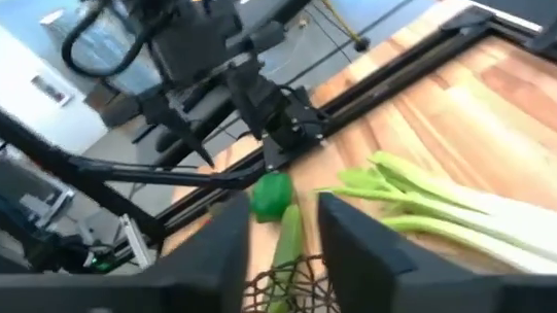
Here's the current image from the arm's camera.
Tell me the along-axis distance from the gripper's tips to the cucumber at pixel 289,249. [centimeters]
Roughly 28.2 centimeters.
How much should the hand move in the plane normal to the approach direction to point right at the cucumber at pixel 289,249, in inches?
Go 1.4 inches to the right and 9.1 inches down.
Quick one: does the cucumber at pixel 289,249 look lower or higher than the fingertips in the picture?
The cucumber at pixel 289,249 is lower in the picture.
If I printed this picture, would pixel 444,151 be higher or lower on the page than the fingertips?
In the picture, pixel 444,151 appears higher than the fingertips.
